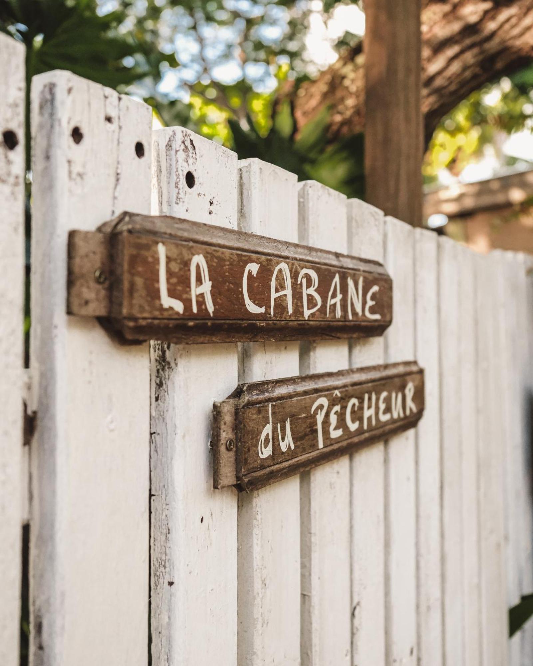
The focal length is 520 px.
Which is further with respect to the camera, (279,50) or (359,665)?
(279,50)

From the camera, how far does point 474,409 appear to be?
176 centimetres

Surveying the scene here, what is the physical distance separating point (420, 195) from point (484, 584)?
1307 mm

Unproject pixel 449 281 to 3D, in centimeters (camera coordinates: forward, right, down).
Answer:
(158, 56, -16)

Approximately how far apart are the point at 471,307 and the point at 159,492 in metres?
1.41

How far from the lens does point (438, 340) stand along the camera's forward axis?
1.52 m

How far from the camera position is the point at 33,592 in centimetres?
56

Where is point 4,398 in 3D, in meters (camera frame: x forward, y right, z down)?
(0.51, -0.26, 0.06)

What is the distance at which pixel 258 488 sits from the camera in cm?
75

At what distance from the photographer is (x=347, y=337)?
39.1 inches

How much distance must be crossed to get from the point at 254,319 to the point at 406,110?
114 cm

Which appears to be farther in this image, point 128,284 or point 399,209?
point 399,209

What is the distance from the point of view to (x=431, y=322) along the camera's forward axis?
4.79 ft

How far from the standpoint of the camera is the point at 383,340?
121 centimetres

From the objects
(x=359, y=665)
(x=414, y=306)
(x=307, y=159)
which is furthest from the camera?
(x=307, y=159)

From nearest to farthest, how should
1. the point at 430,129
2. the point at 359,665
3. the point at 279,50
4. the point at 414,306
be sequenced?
1. the point at 359,665
2. the point at 414,306
3. the point at 430,129
4. the point at 279,50

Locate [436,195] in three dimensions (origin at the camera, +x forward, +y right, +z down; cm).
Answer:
(347, 114, -93)

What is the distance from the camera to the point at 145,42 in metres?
2.47

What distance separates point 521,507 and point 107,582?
202 cm

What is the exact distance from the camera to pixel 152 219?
1.95 feet

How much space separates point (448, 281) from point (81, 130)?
126 cm

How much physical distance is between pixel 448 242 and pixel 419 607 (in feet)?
3.37

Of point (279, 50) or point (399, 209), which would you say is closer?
point (399, 209)
